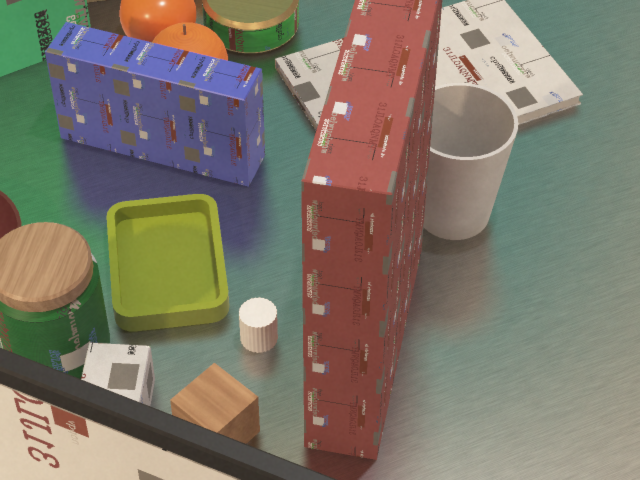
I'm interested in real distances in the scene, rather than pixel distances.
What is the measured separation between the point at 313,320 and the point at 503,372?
0.21m

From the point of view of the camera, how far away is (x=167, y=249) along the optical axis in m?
1.14

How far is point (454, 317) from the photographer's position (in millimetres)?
1096

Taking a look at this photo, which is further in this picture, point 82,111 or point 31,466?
point 82,111

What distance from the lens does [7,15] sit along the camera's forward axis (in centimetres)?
122.5

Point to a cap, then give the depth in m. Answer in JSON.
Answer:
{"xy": [258, 325], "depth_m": 1.052}

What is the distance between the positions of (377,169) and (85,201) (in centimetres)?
41.3

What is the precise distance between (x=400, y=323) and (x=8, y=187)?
355 millimetres

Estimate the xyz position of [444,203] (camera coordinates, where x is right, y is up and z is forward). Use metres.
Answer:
(0.094, 0.027, 1.109)

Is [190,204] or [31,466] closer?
[31,466]

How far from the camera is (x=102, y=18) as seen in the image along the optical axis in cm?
131.7

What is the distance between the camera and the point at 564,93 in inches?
48.74

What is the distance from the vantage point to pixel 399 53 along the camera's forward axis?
0.89 meters

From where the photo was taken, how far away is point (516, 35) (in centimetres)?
128.6

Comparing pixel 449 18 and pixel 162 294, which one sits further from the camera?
pixel 449 18

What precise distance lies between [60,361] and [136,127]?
0.23m

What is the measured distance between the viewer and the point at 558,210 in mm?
1166

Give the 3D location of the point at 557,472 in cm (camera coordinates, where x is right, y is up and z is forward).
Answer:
(16.3, -15.9, 100.8)
